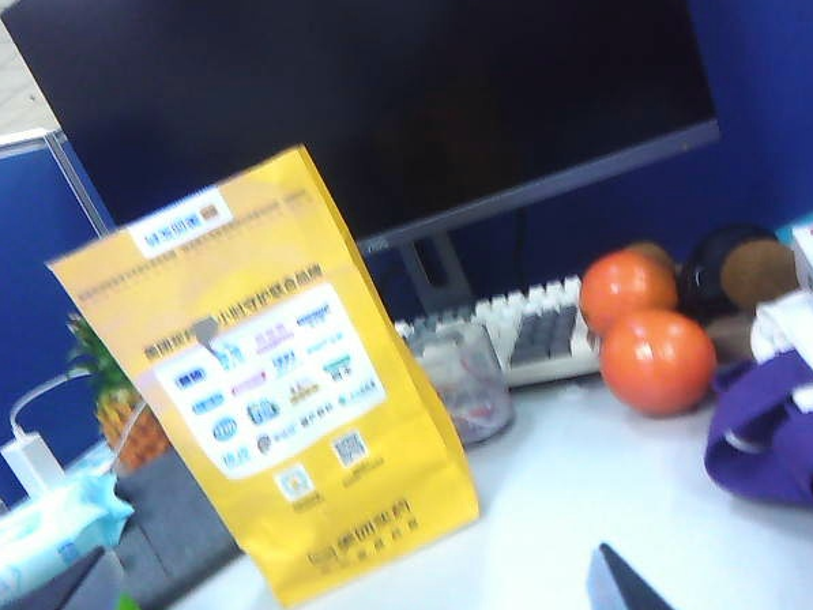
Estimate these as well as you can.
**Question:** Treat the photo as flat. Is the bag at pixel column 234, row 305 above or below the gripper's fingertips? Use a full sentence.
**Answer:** In the photo, the bag at pixel column 234, row 305 is above the gripper's fingertips.

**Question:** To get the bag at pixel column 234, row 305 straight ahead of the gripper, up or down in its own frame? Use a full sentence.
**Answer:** To aim directly at the bag at pixel column 234, row 305, the end effector must shift, in its own frame, down.

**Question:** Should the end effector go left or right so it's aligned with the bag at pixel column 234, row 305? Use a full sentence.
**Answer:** Horizontally, the bag at pixel column 234, row 305 is offset from the gripper to the left.

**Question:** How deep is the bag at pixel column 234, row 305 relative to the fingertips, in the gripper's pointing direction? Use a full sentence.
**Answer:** The gripper's remaining advance to be level with the bag at pixel column 234, row 305 is 249 millimetres.

